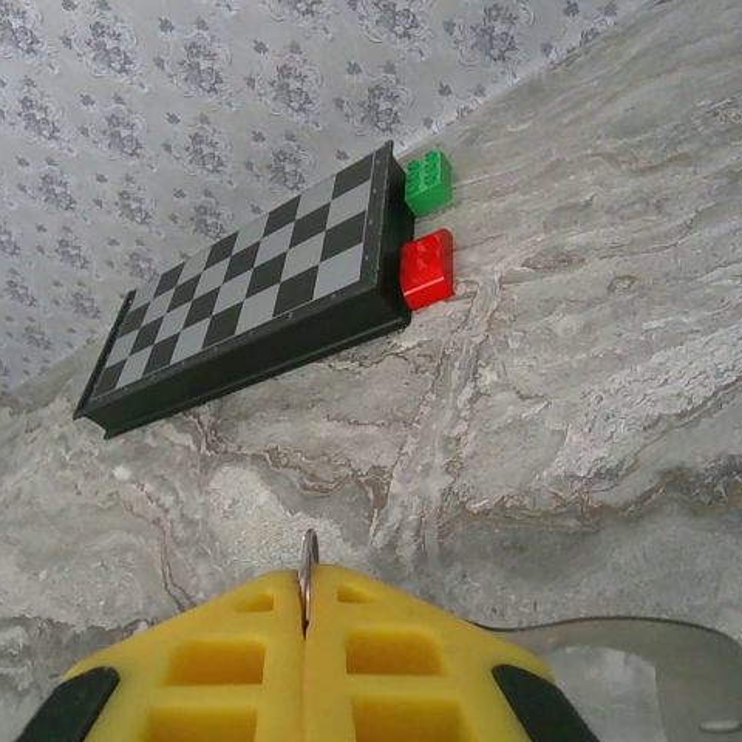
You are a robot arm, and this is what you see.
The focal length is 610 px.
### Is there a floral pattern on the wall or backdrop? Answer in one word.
Yes

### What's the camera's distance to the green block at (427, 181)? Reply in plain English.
Estimated at 18.7 inches.

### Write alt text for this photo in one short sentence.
A folded chessboard sits beside a red block and a green block on a marbled surface, with yellow gripper fingers in the foreground.

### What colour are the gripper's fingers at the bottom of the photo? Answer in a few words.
Yellow

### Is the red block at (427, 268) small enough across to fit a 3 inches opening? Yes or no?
yes

